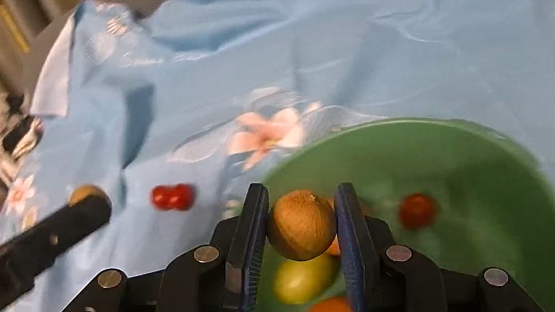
How far is the green bowl seen at x=501, y=214 from where the picture was taken?
[A] 0.103 m [B] 0.178 m [C] 0.035 m [D] 0.060 m
[B] 0.178 m

How wide must the gripper open to fit around the small yellow-brown fruit seen at x=302, y=221?
0.024 m.

